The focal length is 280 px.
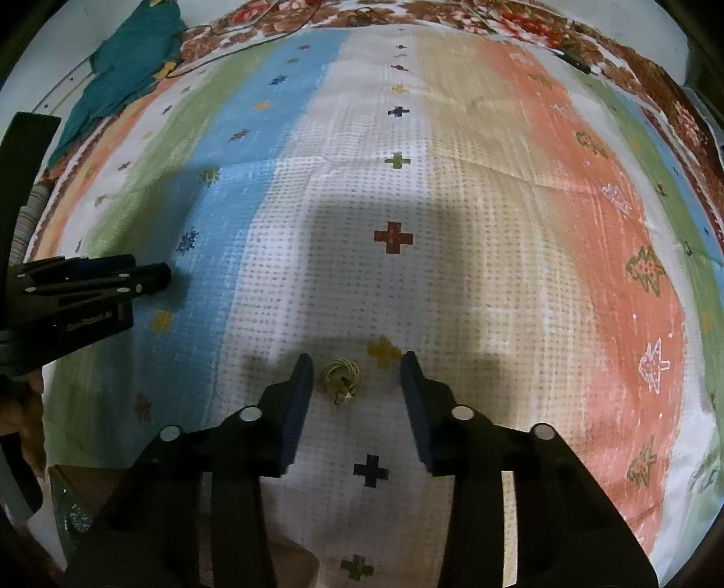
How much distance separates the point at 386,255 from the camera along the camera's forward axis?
139 millimetres

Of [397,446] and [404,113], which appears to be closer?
[397,446]

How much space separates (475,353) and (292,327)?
87 millimetres

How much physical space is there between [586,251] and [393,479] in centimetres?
16.7

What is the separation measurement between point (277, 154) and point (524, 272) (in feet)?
0.592

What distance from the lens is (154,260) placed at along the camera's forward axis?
16.1cm

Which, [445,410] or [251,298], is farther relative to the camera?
[251,298]

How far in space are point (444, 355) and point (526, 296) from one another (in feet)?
0.177

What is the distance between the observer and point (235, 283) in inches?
5.70

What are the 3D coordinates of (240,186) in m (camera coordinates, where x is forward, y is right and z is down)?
(0.173, -0.086, -0.077)

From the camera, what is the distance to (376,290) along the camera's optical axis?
0.134 m

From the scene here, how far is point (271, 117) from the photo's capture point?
20.5cm

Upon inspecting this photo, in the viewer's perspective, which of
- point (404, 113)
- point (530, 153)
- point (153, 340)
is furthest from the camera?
point (404, 113)

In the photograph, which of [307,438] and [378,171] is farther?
[378,171]

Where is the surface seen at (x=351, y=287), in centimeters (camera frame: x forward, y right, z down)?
(13.5, -0.5, -0.4)

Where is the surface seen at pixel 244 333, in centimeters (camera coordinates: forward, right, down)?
(13.4, -6.0, 2.0)

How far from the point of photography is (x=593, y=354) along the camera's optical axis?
0.360 ft

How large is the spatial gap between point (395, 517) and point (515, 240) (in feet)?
0.496

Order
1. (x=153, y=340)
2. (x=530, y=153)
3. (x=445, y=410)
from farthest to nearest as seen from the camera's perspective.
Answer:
1. (x=530, y=153)
2. (x=153, y=340)
3. (x=445, y=410)

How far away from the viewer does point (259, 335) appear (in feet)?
0.434

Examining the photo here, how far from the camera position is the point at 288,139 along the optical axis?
0.186 meters

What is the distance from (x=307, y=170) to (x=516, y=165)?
0.143m

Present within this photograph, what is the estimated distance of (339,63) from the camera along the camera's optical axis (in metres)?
0.242
